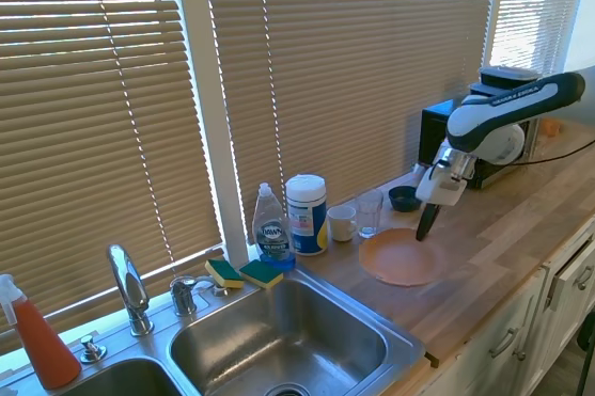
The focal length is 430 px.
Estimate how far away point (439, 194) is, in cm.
97.6
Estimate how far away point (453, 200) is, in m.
1.069
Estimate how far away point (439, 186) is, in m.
0.953
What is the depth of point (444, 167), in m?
0.966
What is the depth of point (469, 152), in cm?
87.3
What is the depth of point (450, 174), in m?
0.973
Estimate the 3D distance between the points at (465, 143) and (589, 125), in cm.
21.2
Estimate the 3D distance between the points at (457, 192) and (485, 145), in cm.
22.9
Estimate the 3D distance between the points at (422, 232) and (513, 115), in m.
0.363
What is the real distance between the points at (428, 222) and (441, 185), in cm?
10.5
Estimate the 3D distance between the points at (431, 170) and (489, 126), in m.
0.173
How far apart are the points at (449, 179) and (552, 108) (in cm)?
29.2
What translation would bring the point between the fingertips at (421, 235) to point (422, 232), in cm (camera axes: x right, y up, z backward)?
0.0, 0.8, 1.2
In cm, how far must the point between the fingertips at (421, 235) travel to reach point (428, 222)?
4.3
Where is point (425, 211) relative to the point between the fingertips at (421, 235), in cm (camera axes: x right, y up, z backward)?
0.5, 5.7, 2.6
